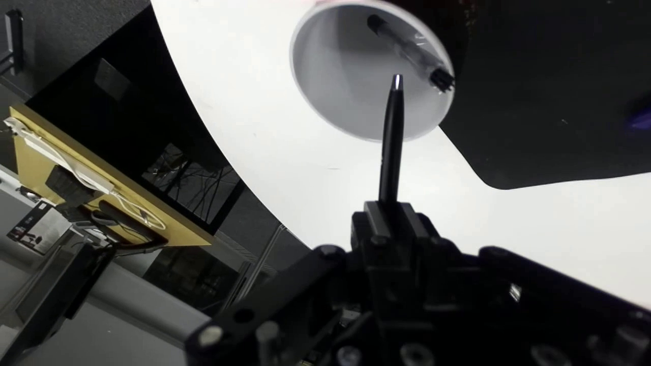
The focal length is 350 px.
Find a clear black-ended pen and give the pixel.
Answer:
(408, 50)

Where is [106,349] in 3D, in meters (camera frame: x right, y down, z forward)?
(-2.011, 1.570, 3.272)

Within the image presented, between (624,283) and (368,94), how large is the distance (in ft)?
1.290

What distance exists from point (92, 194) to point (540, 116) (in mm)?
1265

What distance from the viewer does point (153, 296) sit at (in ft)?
11.998

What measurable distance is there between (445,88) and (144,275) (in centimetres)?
411.4

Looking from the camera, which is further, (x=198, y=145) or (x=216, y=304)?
(x=216, y=304)

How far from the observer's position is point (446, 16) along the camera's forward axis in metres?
0.159

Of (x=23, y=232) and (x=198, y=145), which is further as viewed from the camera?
(x=23, y=232)

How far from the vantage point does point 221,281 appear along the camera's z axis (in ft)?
13.452

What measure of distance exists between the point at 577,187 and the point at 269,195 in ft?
1.417

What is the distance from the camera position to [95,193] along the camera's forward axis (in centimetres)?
113.7

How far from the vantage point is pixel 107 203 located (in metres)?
1.258

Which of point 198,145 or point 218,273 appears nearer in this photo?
point 198,145

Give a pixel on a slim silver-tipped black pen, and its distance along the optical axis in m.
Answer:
(391, 147), 0.159 m

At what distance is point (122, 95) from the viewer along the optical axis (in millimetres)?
1176

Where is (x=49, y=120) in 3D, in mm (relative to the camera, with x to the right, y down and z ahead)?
(-704, -162, 906)

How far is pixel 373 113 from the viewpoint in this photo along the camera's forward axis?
0.219m

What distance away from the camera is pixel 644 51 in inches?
8.08
